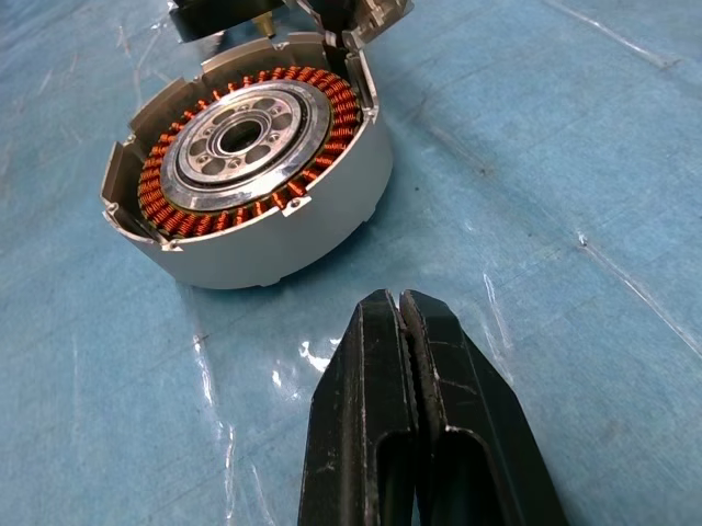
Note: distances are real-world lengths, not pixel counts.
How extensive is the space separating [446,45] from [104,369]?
17.6 cm

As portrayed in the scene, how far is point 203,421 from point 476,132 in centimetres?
12.5

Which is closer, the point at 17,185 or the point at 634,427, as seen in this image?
the point at 634,427

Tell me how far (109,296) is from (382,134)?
0.112 m

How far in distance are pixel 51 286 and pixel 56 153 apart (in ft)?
0.306

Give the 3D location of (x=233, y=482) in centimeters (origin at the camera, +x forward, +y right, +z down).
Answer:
(10.8, -2.9, 5.5)

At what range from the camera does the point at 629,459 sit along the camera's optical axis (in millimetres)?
88

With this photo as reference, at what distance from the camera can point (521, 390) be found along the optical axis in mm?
100

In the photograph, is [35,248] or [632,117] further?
[35,248]

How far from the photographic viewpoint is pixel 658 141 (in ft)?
0.409

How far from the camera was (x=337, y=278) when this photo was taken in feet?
0.430

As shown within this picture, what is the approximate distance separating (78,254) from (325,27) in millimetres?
129

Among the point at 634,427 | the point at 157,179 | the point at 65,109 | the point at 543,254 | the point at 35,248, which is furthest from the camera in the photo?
the point at 65,109

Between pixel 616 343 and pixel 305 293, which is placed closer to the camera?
pixel 616 343

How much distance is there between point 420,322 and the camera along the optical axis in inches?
3.06

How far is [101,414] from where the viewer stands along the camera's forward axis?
12.9 centimetres

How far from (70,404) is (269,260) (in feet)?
0.267

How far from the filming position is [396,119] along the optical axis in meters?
0.161

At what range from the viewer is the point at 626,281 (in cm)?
10.7

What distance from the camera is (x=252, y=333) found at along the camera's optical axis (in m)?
0.129

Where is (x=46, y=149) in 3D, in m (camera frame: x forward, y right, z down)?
(0.227, -0.160, -0.062)

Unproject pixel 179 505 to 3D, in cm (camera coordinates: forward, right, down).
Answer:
(10.9, -4.3, 6.1)

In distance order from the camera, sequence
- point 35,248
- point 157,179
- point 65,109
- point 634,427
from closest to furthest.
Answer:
point 634,427 → point 157,179 → point 35,248 → point 65,109
